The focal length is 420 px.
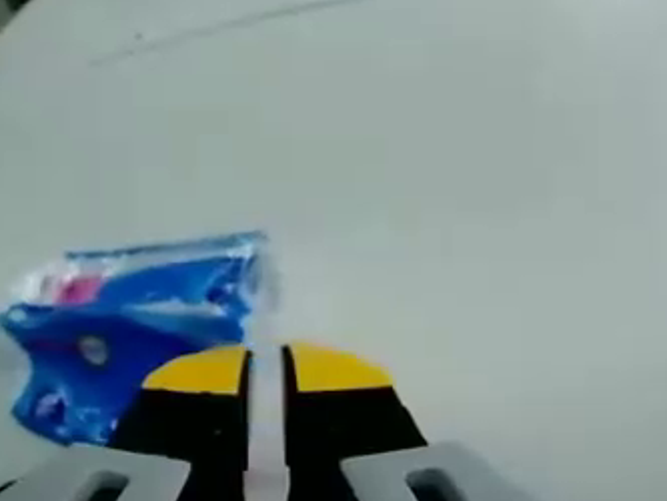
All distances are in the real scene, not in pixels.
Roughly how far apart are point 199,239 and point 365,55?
0.16 m

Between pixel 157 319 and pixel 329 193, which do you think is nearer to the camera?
pixel 157 319

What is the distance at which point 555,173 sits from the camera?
0.607 feet

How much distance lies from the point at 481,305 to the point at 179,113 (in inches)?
9.06

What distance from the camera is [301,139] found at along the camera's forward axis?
0.23m

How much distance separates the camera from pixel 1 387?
0.607 feet

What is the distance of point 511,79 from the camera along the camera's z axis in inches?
8.64

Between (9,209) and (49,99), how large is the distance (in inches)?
5.99

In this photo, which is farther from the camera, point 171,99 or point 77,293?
point 171,99

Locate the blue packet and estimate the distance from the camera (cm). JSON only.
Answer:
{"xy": [123, 323], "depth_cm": 15.7}

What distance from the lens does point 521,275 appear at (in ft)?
0.55

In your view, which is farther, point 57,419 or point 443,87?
point 443,87

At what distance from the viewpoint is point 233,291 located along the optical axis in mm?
158

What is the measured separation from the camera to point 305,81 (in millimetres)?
258

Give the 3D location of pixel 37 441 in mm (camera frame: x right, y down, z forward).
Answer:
(-141, 109, 166)

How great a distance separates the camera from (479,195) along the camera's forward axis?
19.0cm

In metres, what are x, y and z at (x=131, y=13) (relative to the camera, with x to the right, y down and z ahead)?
(-0.234, -0.276, 0.405)

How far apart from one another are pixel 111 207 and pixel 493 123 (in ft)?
0.75
